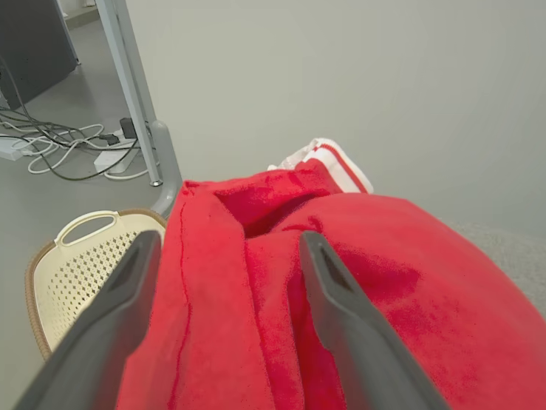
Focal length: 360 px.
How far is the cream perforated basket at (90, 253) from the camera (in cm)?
58.4
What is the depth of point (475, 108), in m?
0.45
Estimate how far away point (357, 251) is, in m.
0.12
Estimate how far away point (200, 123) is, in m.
0.69
